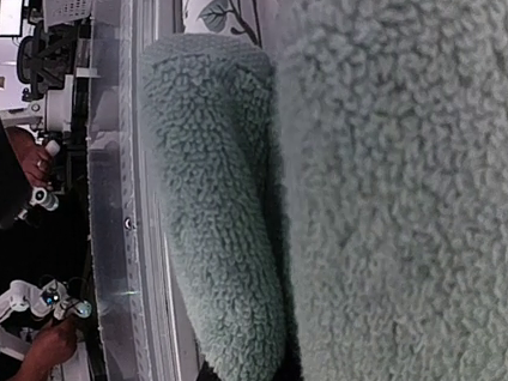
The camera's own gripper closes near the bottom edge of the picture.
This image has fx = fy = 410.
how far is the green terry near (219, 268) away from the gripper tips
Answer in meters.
0.038 m.
